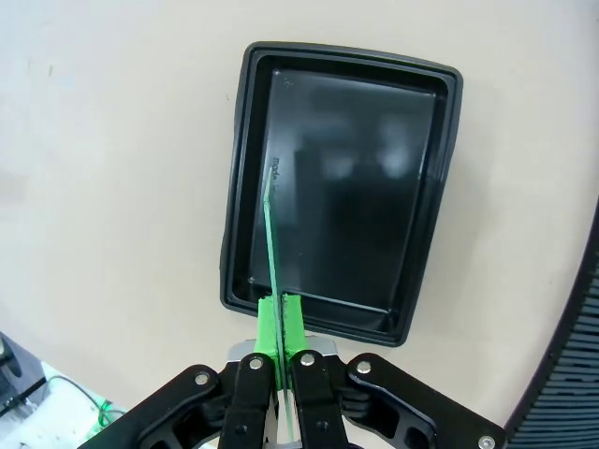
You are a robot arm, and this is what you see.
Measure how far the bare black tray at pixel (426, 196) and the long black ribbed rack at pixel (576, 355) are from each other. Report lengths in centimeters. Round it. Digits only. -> 20
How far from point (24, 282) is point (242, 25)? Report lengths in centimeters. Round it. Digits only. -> 42
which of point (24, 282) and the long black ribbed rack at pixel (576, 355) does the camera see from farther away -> point (24, 282)
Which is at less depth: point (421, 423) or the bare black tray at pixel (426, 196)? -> point (421, 423)
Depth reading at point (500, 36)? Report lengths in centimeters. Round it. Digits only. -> 18
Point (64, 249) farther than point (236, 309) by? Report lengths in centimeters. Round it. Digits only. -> 7
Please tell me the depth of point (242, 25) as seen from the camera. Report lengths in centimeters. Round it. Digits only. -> 22
